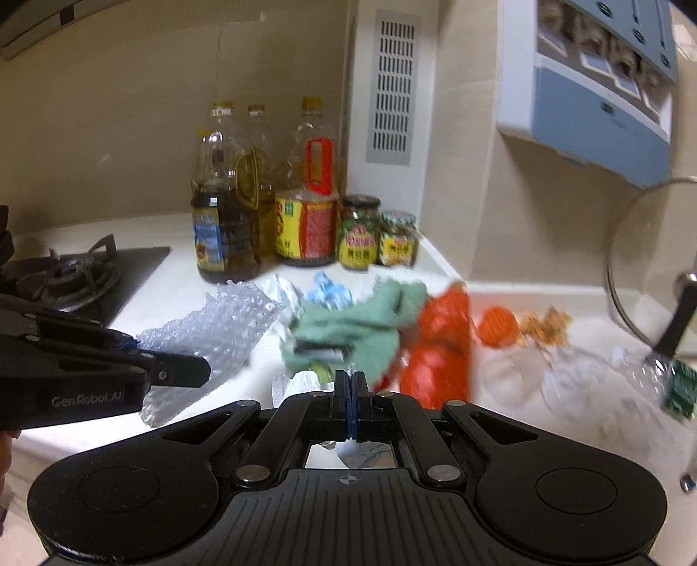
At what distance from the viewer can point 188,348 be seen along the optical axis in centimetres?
18.7

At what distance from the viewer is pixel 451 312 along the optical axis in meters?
0.297

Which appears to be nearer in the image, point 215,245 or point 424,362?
point 424,362

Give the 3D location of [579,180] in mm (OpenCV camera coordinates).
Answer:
(336, -167, 349)

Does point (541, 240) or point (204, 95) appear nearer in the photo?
point (541, 240)

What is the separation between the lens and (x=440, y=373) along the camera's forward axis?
0.261 m

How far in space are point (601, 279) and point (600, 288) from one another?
0.018 meters

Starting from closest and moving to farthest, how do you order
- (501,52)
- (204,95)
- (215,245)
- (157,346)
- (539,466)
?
(539,466), (157,346), (501,52), (215,245), (204,95)

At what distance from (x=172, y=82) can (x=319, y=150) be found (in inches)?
16.83

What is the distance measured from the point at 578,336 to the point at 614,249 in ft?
0.540

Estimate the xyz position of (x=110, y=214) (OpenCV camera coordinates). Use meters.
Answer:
(-0.605, -0.215, 0.663)

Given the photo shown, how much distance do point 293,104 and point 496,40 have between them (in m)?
0.449

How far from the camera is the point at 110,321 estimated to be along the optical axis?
385 mm

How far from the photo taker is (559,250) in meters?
0.405

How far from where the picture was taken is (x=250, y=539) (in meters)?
0.038

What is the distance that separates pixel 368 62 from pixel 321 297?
0.416m

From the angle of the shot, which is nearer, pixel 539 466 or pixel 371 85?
pixel 539 466

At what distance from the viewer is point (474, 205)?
1.266 ft

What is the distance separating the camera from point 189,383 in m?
0.171

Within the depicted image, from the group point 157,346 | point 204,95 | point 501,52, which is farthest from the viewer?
point 204,95

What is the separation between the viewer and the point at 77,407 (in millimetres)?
79

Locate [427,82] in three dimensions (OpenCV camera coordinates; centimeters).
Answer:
(15.0, -38.6, 47.7)

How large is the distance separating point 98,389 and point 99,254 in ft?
2.007
